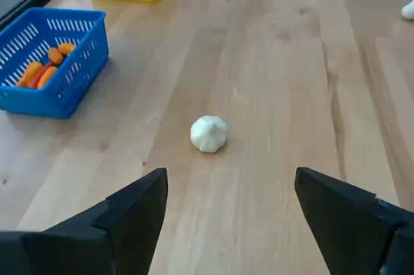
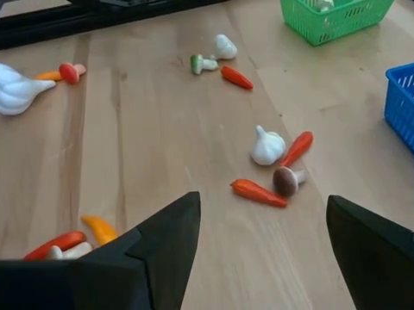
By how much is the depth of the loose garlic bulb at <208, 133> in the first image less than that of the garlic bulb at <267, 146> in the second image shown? 38 millimeters
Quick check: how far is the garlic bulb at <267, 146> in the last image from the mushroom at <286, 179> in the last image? about 40 millimeters
